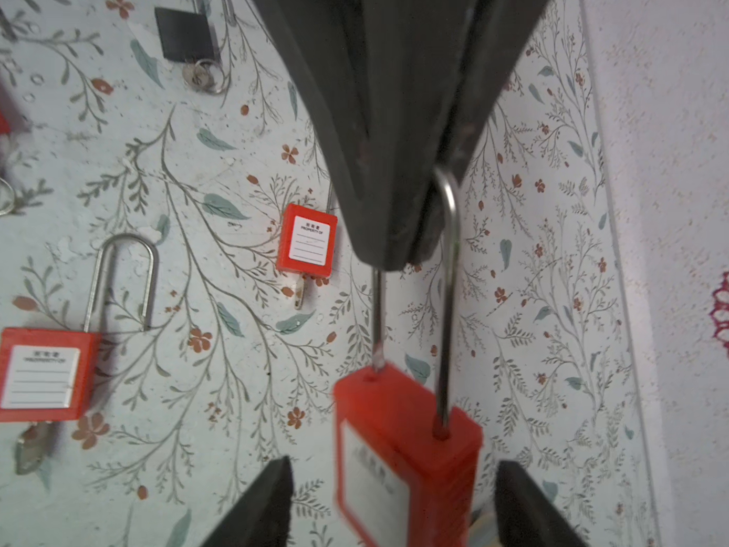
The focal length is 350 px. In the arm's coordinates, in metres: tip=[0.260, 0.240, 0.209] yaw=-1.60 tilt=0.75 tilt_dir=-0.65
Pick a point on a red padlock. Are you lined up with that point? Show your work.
Red padlock: at (406, 476)
Spot straight below the gripper: (390, 480)
Offset right in the image: about -0.005 m, after correcting for the viewing angle (in raw pixels, the point is right of the landing spot)
Offset up in the image: about 0.008 m
Image right, in the arm's axes = (cos(yaw), sin(yaw)) = (cos(-1.60), sin(-1.60)) = (-0.029, -1.000)
Image up, in the arm's axes = (-sin(yaw), cos(yaw)) = (1.000, -0.029)
Move = offset right * image right + offset up * image up = -0.005 * (-0.029, -1.000) + 0.008 * (1.000, -0.029) = (0.008, 0.005) m
Target = tip + move = (0.260, 0.240) + (0.008, 0.005) = (0.268, 0.245) m
Length of the move = sqrt(0.008^2 + 0.005^2) = 0.009 m
Lined up (within 0.02 m)? 0.009 < 0.02, so yes
